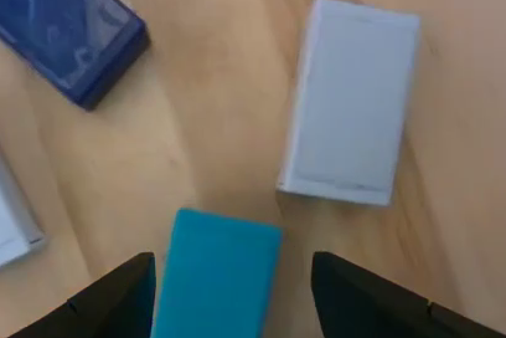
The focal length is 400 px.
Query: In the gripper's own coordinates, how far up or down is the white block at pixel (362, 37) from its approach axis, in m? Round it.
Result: 0.06 m up
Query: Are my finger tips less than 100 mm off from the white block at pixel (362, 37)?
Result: yes
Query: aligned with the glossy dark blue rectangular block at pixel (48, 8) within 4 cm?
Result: no
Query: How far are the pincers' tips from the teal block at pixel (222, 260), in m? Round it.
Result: ~0.02 m
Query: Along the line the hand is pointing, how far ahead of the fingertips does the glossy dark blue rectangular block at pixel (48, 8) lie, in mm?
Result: ~41 mm
